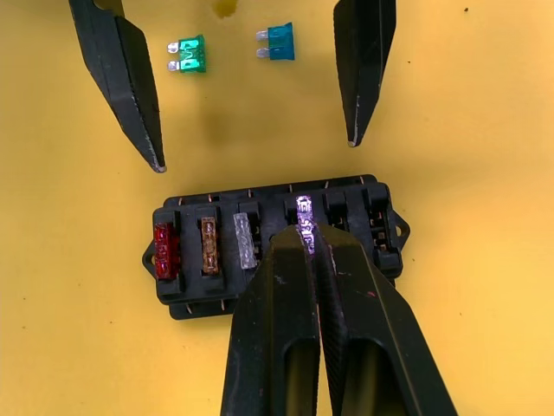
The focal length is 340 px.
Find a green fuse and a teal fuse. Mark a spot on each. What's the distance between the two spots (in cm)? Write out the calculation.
Green fuse: at (191, 51), depth ~ 16.0 cm
Teal fuse: at (280, 36), depth ~ 16.3 cm
Gap across the image ~ 4.3 cm
Depth gap = 16.3 - 16.0 = 0.3 cm
Straight-line distance = sqrt(gap across the image**2 + depth gap**2) = sqrt(4.3**2 + 0.3**2) = 4.3 cm
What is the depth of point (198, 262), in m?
0.124
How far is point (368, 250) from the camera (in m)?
0.129
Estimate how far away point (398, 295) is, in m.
0.068
